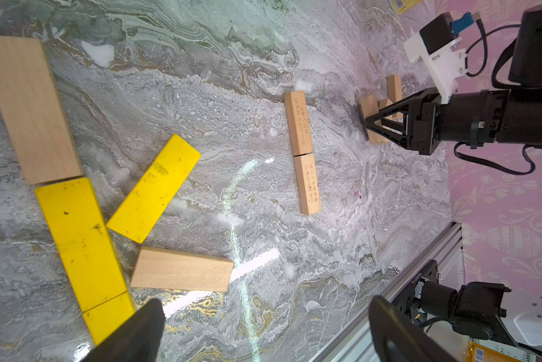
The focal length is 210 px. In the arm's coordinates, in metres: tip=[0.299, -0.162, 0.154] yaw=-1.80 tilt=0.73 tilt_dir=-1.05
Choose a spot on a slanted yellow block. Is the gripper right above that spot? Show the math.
Slanted yellow block: at (155, 187)
Going straight down, the gripper lands at: (189, 241)
Error right in the image ≈ -0.032 m
Error up in the image ≈ 0.050 m
Image right, in the arm's axes = (cos(yaw), sin(yaw)) = (cos(-1.80), sin(-1.80)) = (-0.227, -0.974)
Image up, in the arm's axes = (-sin(yaw), cos(yaw)) = (0.974, -0.227)
Move = error right · image right + error up · image up = -0.032 · (-0.227, -0.974) + 0.050 · (0.974, -0.227) = (0.056, 0.020) m
Target = tip + move = (0.299, -0.162) + (0.056, 0.020) = (0.355, -0.142) m
Length of the move = √(0.056² + 0.020²) = 0.059 m
Lined up (within 0.02 m)? 0.059 ≥ 0.02, so no
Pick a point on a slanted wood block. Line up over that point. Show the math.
Slanted wood block: at (181, 268)
Going straight down, the gripper lands at: (189, 241)
Error right in the image ≈ -0.011 m
Error up in the image ≈ -0.020 m
Image right, in the arm's axes = (cos(yaw), sin(yaw)) = (cos(-1.80), sin(-1.80)) = (-0.227, -0.974)
Image up, in the arm's axes = (-sin(yaw), cos(yaw)) = (0.974, -0.227)
Move = error right · image right + error up · image up = -0.011 · (-0.227, -0.974) + (-0.020) · (0.974, -0.227) = (-0.017, 0.015) m
Target = tip + move = (0.299, -0.162) + (-0.017, 0.015) = (0.282, -0.147) m
Length of the move = √((-0.017)² + 0.015²) = 0.023 m
Lined up before the move (within 0.02 m)? 0.023 ≥ 0.02, so no
